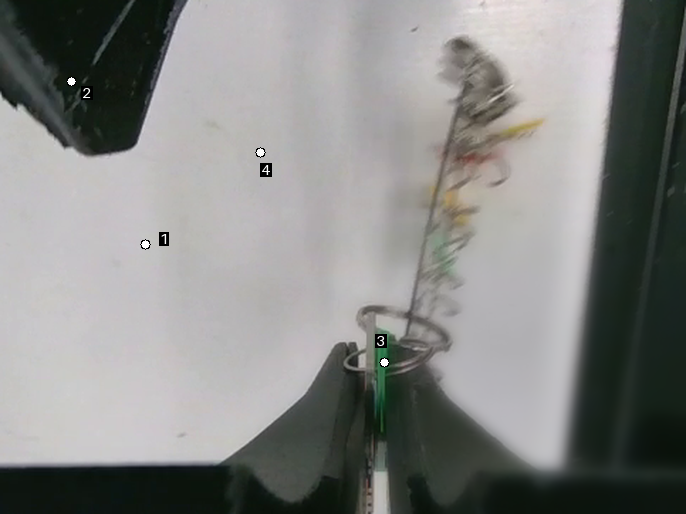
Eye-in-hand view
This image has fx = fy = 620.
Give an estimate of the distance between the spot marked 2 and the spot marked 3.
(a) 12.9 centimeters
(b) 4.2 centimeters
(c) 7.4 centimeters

c

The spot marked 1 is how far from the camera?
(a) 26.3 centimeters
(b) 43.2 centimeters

b

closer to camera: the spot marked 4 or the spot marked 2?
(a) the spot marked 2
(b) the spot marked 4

a

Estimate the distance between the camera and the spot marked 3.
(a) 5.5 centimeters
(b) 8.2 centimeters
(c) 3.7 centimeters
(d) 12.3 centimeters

d

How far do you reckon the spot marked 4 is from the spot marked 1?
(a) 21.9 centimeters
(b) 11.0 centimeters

b

